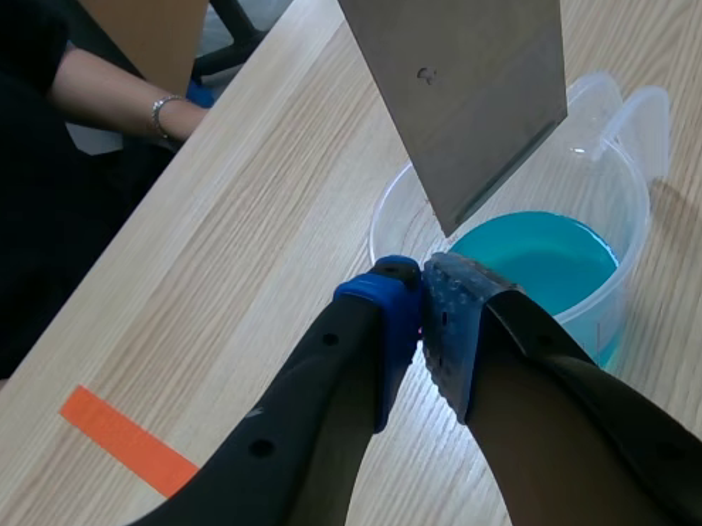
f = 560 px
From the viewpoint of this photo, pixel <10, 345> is 20.1 inches away.
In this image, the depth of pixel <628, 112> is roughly 7.5 inches.
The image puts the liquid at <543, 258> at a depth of 9.5 inches.
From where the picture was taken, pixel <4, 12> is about 24.6 inches away.
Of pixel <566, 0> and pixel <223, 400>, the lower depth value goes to pixel <223, 400>.
